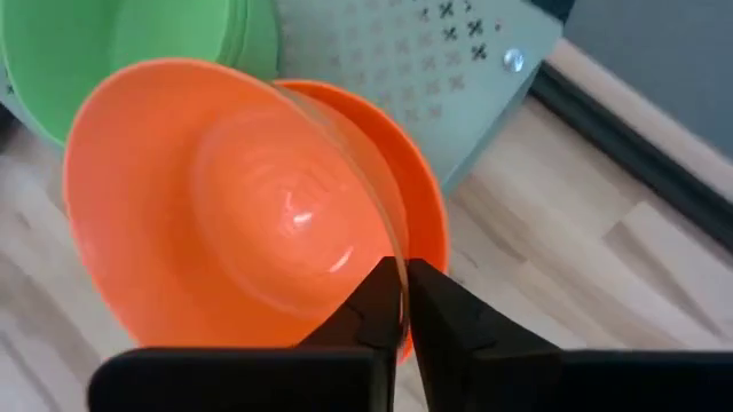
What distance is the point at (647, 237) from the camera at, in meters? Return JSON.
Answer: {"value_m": 0.268}
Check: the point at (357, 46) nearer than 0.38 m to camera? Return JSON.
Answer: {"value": true}
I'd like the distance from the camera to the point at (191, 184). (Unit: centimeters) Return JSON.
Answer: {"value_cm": 14.6}
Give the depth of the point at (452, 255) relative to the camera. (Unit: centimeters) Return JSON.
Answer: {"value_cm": 30.7}
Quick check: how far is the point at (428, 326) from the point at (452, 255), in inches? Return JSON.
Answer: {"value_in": 9.1}
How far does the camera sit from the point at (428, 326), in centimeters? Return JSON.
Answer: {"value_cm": 8.2}
